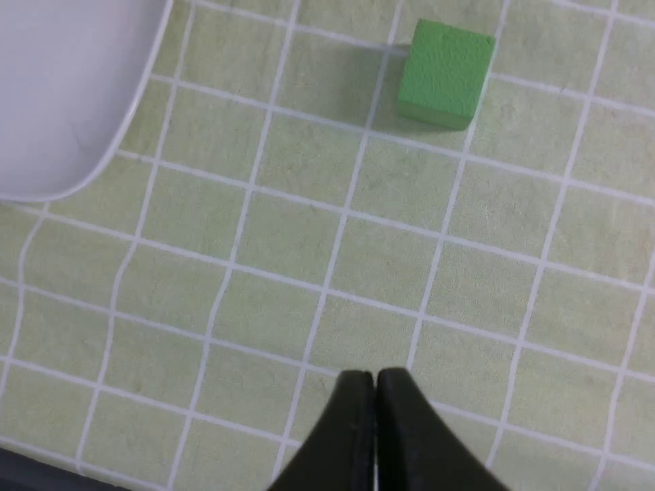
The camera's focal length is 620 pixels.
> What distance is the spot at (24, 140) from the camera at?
About 31.7 cm
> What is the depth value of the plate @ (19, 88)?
About 31.8 cm
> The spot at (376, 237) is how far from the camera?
About 30.5 cm
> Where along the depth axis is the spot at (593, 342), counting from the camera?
About 29.3 cm
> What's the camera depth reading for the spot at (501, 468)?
About 29.7 cm
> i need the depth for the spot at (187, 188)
About 31.5 cm
